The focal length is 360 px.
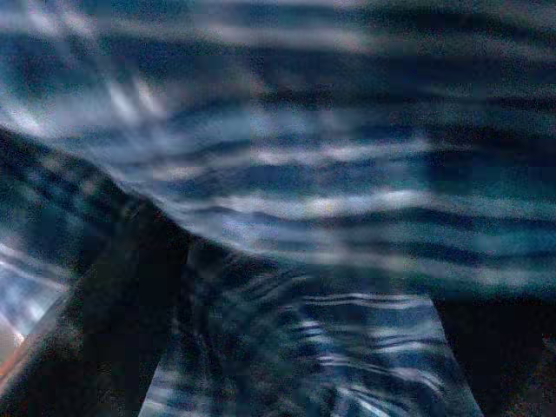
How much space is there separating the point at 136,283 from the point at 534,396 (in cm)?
7.4

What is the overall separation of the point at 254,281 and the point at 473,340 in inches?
1.86

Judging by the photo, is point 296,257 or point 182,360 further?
point 182,360

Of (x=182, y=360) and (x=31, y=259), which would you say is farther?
(x=182, y=360)

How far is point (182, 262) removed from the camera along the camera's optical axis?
85mm

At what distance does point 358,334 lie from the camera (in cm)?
9.2

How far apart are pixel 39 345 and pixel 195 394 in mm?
60

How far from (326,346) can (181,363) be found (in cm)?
4.2

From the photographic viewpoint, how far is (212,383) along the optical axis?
101mm

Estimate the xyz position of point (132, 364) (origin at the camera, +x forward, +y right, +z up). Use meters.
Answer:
(0.065, -0.028, -0.029)

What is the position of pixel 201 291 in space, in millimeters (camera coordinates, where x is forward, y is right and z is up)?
(89, -20, -21)

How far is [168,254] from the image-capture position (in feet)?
0.25

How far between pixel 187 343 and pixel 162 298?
28 mm

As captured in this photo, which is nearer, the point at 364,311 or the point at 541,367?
the point at 541,367

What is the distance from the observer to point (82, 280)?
6.2 cm

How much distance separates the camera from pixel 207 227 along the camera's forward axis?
0.07 m

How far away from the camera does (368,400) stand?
0.361ft

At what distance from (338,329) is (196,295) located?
1.49 inches

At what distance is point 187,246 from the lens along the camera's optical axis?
0.273 feet

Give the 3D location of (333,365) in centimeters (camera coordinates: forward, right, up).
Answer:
(10.6, 1.5, -4.7)

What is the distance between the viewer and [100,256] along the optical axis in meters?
0.07
